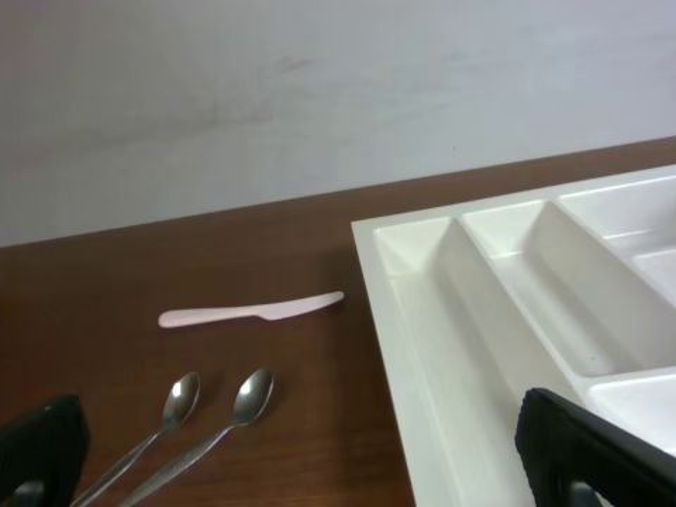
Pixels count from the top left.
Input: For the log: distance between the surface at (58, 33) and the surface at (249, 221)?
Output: About 0.322 m.
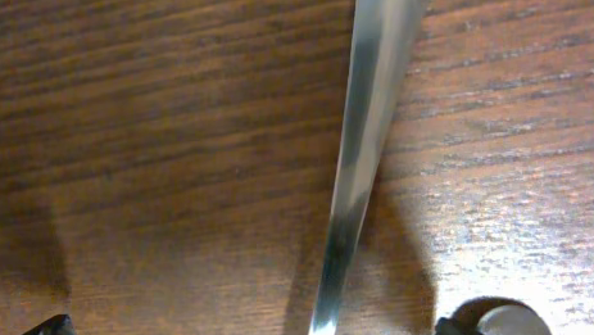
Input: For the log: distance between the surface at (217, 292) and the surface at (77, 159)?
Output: About 0.046 m.
